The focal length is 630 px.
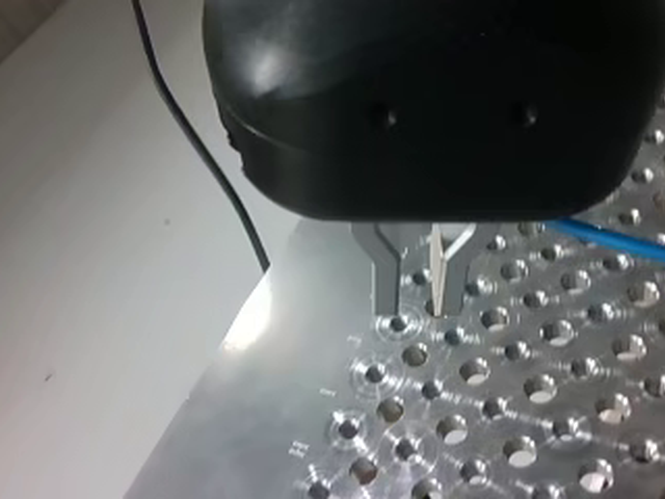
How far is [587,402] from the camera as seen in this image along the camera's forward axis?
0.173 meters

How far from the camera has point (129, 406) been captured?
1.119 metres

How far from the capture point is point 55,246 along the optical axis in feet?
4.922

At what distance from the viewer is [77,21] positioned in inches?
90.72

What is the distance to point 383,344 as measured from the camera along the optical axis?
20.8 cm

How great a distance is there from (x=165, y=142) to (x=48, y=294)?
0.475m

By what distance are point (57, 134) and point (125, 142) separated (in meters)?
0.275

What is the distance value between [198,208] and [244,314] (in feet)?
3.970

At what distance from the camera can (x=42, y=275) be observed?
1445 mm

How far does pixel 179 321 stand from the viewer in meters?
1.210

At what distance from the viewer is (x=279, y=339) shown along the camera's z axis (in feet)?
0.735

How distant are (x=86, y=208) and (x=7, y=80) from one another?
0.912 meters

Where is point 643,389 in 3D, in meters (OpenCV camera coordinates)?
(0.086, 0.039, 0.170)

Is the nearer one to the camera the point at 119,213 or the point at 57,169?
the point at 119,213

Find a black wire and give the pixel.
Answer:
(204, 156)

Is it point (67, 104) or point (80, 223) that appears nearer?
point (80, 223)

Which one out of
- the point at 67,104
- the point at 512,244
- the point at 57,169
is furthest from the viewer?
the point at 67,104

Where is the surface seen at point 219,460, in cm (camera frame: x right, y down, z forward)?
(-3.6, 6.7, 20.1)
